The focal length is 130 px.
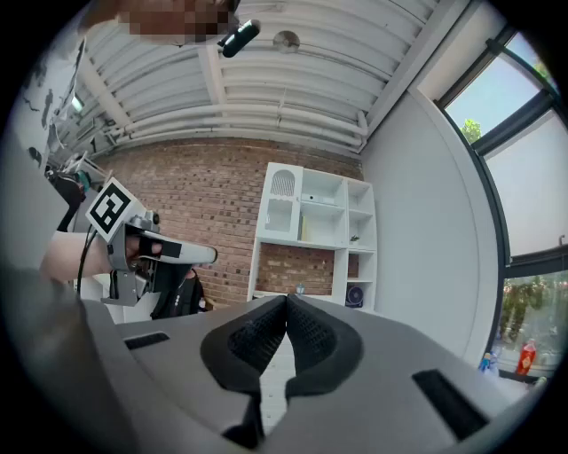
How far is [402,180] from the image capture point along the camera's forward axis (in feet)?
2.977

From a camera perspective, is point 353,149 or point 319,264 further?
point 353,149

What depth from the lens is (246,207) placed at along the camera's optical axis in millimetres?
1353

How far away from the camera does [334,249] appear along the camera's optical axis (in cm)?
118.4

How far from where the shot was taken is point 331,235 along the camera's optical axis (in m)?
1.311

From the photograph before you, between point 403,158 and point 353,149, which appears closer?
point 403,158

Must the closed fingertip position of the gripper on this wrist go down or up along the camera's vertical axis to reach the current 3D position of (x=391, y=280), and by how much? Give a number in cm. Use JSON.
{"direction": "down", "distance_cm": 38.1}

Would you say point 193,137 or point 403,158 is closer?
point 403,158

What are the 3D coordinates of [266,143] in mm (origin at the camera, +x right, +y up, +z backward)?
(-260, 1111, -1579)

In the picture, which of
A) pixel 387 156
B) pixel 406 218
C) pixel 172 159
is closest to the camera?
pixel 406 218

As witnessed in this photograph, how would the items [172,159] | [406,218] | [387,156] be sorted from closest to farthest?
[406,218] → [387,156] → [172,159]

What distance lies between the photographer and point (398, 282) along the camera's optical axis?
0.824 meters

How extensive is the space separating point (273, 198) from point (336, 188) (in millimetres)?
706

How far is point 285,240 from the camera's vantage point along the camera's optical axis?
3.268ft

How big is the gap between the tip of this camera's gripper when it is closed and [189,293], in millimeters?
1107

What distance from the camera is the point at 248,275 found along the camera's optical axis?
3.987 feet

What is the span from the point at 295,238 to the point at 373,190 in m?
1.044

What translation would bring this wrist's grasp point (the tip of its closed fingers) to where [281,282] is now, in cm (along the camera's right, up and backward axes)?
(-3.8, -47.3, -112.7)

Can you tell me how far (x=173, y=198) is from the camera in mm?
1276

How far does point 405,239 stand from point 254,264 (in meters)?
1.196

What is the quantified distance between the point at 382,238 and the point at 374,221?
0.581 ft

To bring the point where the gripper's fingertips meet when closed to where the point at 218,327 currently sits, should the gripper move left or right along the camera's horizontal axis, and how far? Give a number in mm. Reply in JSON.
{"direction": "left", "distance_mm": 28}

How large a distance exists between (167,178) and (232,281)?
1519 mm

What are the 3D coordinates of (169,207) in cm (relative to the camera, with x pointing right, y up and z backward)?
(-133.9, 23.9, -124.9)

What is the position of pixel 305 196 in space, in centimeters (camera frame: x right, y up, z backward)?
(16.2, 26.4, -110.1)

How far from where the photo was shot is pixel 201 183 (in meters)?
1.355

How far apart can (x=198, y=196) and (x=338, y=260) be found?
1598mm
